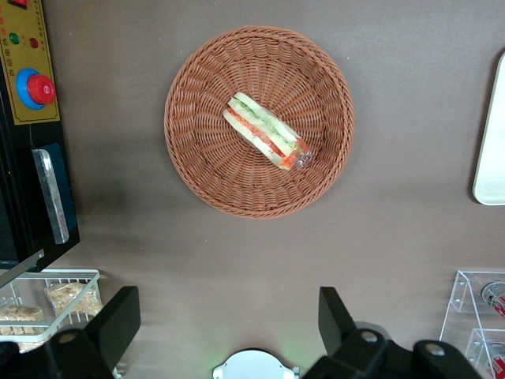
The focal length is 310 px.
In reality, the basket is 11.4 in wide.
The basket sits 18.8 in from the camera.
